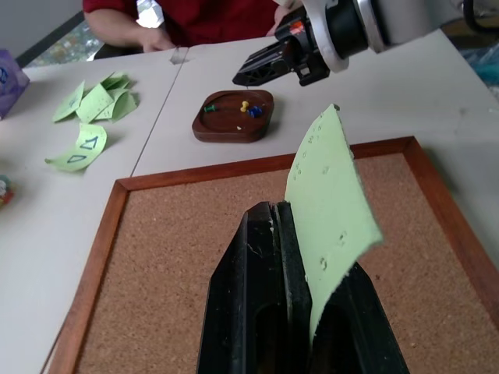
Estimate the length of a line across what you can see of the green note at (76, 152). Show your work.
True size ≈ 7.6 cm
Edge pixels: (60, 169), (102, 127)
Apparent size = √((102 - 60)² + (169 - 127)²) = 59 px
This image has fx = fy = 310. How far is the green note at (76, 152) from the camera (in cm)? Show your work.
Distance from the camera = focal length · true size / apparent size = 310 · 7.6 / 59 = 39.9 cm
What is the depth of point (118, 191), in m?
0.313
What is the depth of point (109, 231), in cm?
27.7
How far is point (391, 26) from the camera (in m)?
0.215
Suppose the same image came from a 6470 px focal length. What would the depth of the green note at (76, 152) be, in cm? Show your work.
Distance from the camera = focal length · true size / apparent size = 6470 · 7.6 / 59 = 833.4 cm
